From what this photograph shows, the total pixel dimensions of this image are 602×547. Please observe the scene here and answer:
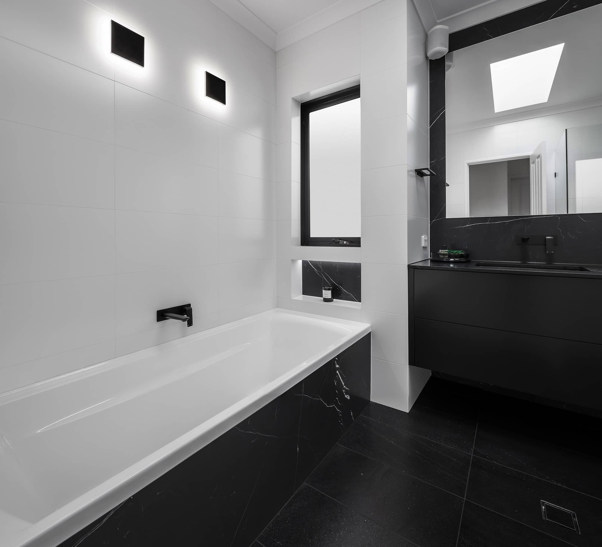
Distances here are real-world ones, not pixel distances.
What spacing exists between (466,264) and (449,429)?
1.01 m

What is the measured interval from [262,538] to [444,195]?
2.28m

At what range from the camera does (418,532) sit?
1.21 m

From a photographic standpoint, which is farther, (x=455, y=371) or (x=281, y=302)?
(x=281, y=302)

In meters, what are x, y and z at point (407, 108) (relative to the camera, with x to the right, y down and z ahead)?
(0.64, -1.00, 1.93)

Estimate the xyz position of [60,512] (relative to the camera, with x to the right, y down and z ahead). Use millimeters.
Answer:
(-517, 513, 686)

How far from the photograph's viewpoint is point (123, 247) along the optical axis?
1578 mm

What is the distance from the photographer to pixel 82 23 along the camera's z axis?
4.57ft

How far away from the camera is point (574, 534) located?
1.18 m

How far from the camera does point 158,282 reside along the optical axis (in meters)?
1.75

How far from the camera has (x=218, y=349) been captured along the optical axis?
2.01 metres

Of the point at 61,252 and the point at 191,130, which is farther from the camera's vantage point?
the point at 191,130

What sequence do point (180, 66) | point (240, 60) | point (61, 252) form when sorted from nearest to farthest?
point (61, 252) < point (180, 66) < point (240, 60)

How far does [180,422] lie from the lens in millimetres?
1608

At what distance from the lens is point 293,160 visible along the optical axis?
2.52 meters

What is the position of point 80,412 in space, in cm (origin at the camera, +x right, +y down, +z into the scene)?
(-94, 59, 136)

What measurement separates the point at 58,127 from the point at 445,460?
2.33 m

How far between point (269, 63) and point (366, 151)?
115 centimetres

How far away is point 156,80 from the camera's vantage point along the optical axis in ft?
5.52

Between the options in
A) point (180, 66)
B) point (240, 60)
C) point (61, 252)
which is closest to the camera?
point (61, 252)

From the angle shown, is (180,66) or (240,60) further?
(240,60)

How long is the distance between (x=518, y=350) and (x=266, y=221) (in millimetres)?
1828

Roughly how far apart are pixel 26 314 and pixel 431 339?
200 centimetres
